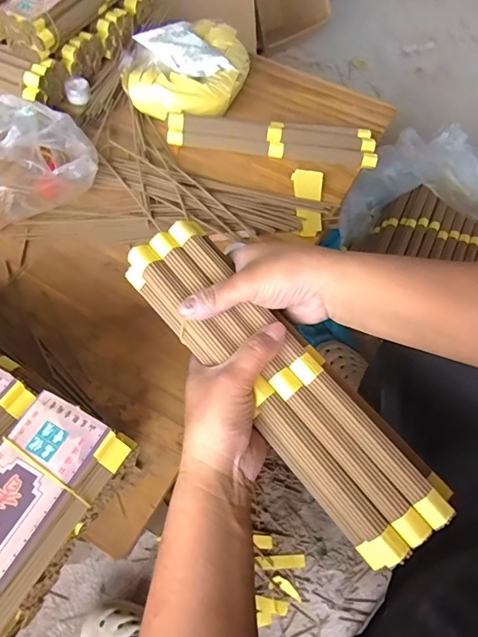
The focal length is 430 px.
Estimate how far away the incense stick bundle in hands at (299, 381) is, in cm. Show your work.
Opposite edges: (159, 232), (421, 542)
Actual size ≈ 33.6 cm
Size in pixels = sqrt((421 - 159)^2 + (542 - 232)^2) = 406 px
Distance = focal length * actual size / size in pixels = 430 * 33.6 / 406 = 35.6 cm
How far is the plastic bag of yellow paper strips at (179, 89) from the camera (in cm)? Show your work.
Opposite edges: (122, 72), (249, 71)
Actual size ≈ 20.4 cm
Size in pixels = sqrt((249 - 122)^2 + (72 - 71)^2) = 127 px
Distance = focal length * actual size / size in pixels = 430 * 20.4 / 127 = 69.1 cm
